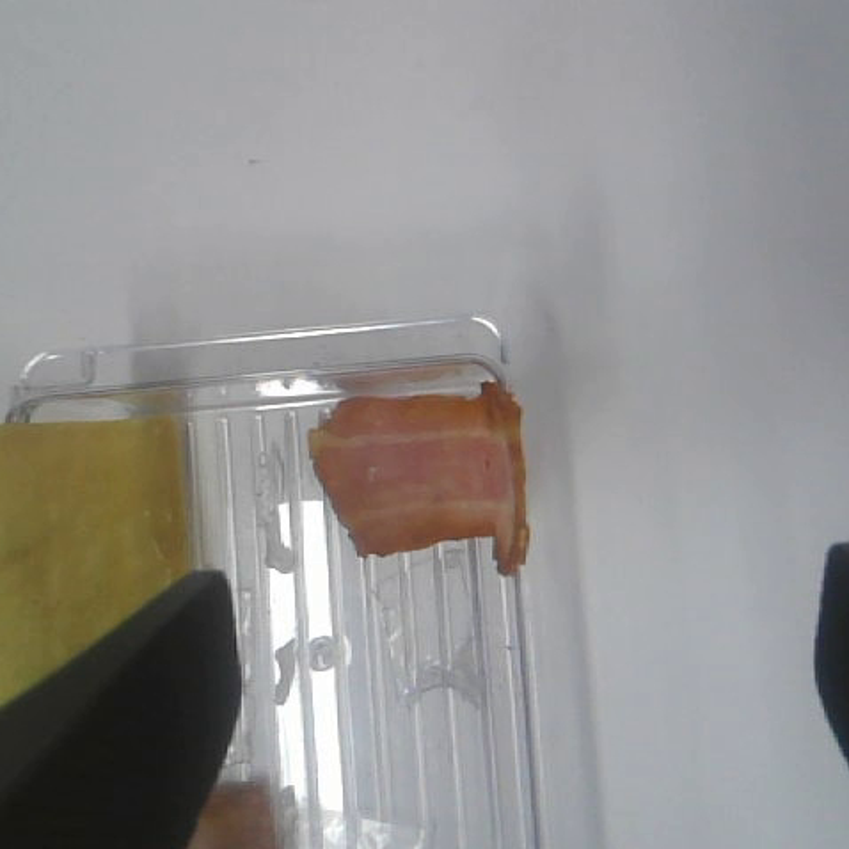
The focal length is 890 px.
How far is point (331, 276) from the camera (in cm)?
27.9
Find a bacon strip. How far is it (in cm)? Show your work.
Location: (418, 471)
Edge pixels: (327, 492), (524, 475)
Apparent size = sqrt((524 - 327)**2 + (492 - 475)**2) = 198 px
True size ~ 6.0 cm
Distance from the camera = focal length * true size / apparent size = 890 * 6.0 / 198 = 27.0 cm
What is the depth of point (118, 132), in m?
0.284
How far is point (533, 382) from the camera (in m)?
0.273
